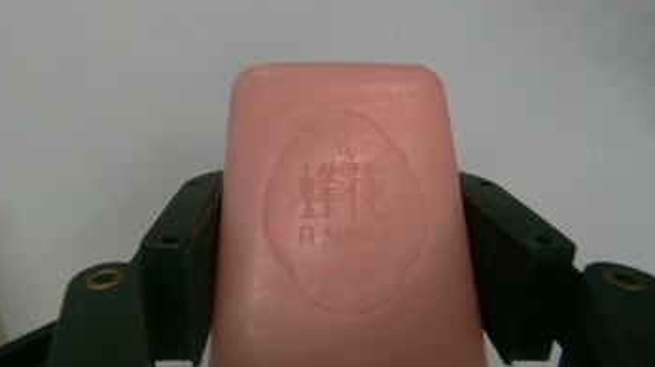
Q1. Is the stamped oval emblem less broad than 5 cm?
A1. Yes

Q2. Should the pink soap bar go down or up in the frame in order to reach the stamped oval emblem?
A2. up

